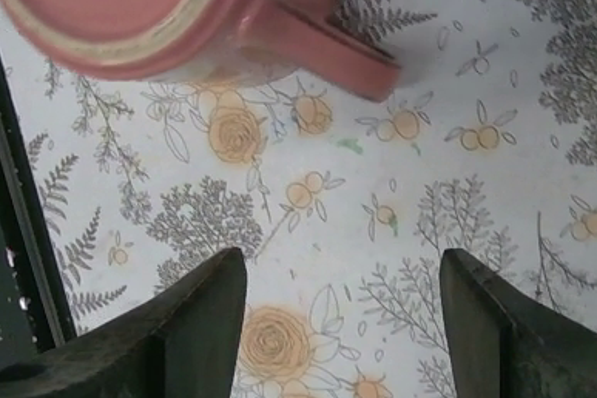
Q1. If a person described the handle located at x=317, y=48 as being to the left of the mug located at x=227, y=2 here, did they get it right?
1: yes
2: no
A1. 2: no

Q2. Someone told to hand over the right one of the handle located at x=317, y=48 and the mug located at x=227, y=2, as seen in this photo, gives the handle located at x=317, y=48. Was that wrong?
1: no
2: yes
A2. 1: no

